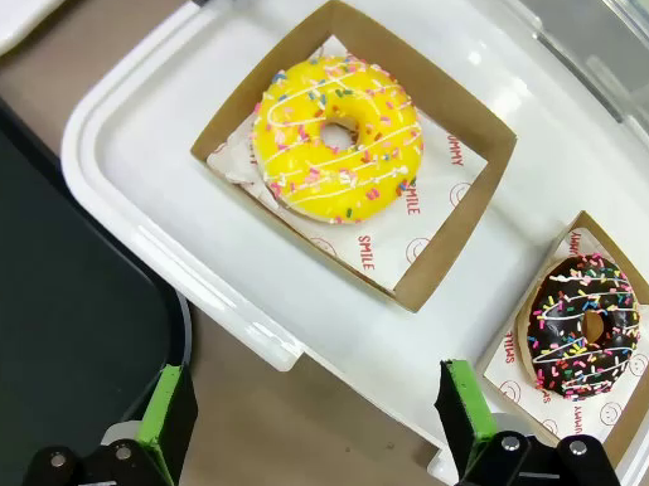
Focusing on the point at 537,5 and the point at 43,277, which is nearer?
the point at 43,277

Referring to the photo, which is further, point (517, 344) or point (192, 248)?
point (517, 344)

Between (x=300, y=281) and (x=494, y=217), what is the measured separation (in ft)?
0.426

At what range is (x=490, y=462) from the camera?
8.6 centimetres

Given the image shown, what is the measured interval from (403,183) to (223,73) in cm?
12.6

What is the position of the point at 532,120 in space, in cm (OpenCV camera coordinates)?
(15.0, -8.8, 29.7)

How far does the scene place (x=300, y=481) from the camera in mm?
239

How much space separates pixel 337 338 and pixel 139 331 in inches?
4.29

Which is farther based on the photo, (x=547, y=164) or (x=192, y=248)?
(x=547, y=164)

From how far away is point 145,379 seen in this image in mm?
229

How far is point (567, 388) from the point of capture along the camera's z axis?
23.6cm

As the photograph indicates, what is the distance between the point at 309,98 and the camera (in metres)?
0.228

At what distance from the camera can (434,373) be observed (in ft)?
0.837

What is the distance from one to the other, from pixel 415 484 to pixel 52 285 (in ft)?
0.803

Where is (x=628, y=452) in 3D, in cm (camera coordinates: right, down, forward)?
(21.8, 15.5, 25.3)

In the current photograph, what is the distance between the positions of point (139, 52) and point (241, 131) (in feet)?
0.253

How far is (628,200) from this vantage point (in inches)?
12.06

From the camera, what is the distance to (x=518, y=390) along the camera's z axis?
255 mm

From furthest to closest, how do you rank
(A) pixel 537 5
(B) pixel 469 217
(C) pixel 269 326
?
(A) pixel 537 5 → (B) pixel 469 217 → (C) pixel 269 326

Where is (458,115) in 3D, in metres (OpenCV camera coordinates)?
(0.080, -0.077, 0.260)

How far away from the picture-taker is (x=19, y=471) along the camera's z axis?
0.205 meters

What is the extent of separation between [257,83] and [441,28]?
149mm

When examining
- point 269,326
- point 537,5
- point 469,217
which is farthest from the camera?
point 537,5
